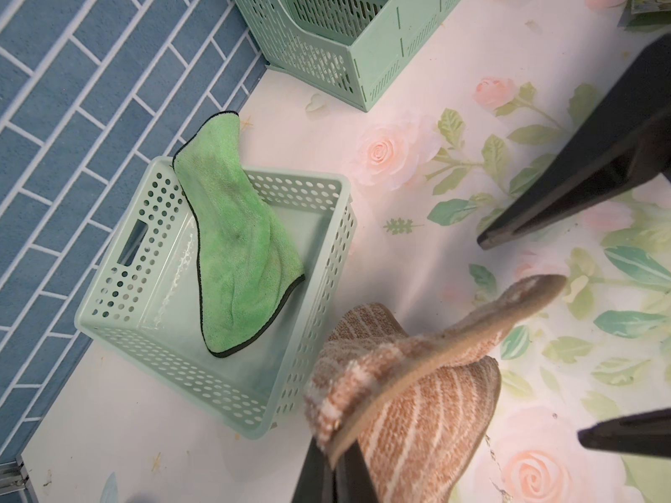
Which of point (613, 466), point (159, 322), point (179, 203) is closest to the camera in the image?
point (613, 466)

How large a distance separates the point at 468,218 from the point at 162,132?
46.7cm

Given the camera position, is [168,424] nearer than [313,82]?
Yes

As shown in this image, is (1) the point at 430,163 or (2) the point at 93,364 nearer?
(1) the point at 430,163

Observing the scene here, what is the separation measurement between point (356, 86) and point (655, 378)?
41.0 cm

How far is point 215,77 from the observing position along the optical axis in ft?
1.614

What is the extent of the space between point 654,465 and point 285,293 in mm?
354

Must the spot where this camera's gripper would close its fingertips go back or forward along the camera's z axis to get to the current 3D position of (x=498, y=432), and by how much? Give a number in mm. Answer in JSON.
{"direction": "forward", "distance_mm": 154}

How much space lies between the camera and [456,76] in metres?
0.384

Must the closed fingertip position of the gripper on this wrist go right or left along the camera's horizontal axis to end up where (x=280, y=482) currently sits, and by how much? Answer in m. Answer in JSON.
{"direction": "left", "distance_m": 0.060}

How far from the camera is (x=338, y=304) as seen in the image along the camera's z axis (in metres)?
0.338

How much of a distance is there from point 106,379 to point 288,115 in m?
0.486

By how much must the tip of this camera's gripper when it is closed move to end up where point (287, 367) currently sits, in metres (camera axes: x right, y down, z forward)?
(-0.045, 0.049, 0.169)

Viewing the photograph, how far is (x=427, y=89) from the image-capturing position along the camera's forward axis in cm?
39.3

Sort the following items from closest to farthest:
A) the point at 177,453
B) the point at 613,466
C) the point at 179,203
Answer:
the point at 613,466, the point at 177,453, the point at 179,203

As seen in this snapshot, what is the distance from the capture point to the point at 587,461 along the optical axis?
0.222m

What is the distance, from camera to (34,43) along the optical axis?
321mm

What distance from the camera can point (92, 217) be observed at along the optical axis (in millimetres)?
412

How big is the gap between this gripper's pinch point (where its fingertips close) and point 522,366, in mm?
243

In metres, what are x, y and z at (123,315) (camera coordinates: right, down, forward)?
(-0.309, 0.089, 0.409)

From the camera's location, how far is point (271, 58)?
0.496 meters

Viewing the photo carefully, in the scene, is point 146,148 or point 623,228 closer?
point 623,228

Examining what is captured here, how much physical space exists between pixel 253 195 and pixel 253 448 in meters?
0.282

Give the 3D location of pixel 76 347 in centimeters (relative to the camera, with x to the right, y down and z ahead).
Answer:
(-41.8, 14.5, 45.0)

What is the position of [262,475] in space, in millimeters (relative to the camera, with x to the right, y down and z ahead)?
(-81, 233, 304)

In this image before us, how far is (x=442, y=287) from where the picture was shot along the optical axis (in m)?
0.304

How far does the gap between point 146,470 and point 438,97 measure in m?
0.601
